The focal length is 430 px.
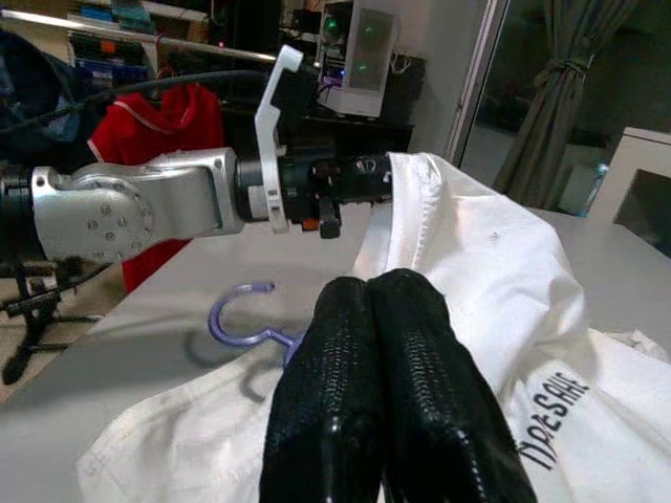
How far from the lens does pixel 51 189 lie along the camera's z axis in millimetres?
243

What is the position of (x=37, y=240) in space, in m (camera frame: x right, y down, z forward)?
(-0.175, -0.004, 0.249)

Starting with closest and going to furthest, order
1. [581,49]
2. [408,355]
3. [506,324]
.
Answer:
[408,355]
[506,324]
[581,49]

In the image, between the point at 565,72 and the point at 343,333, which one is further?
the point at 565,72

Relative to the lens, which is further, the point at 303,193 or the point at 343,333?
the point at 303,193

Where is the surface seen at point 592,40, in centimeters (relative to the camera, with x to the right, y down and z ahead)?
(76.8, -61.6, 125.8)

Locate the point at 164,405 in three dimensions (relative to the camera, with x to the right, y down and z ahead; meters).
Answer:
(-0.106, 0.098, 0.262)

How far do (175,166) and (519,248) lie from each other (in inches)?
8.87

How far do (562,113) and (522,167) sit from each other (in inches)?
7.40

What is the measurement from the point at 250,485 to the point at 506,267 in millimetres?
194

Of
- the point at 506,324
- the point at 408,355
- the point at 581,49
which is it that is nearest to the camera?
the point at 408,355

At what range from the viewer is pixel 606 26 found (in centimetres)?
124.5

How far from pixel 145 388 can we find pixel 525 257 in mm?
261

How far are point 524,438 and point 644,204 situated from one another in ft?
3.16

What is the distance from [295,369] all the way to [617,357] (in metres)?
0.32

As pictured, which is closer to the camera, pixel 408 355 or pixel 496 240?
pixel 408 355

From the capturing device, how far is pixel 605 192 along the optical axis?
37.81 inches

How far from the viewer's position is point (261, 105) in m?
0.26

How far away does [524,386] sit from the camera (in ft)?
0.81

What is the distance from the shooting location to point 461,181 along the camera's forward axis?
29.5 centimetres

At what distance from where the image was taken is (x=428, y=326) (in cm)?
7.0

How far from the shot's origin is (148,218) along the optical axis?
0.862 feet

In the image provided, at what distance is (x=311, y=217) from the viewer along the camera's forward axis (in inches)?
11.70
